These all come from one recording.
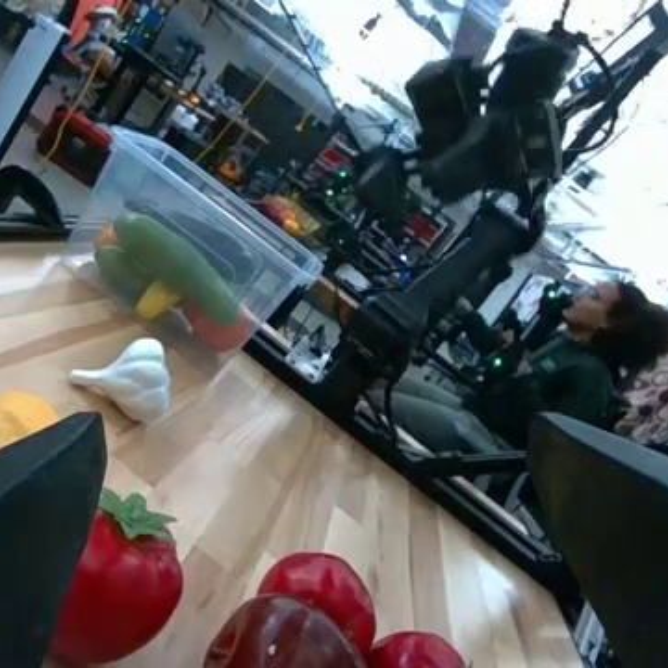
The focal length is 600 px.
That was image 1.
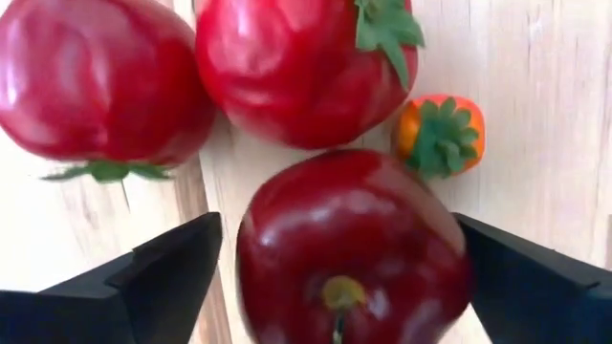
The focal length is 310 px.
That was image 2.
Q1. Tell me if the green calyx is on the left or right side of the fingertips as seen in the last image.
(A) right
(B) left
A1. A

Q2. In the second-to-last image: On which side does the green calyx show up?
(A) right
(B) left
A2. B

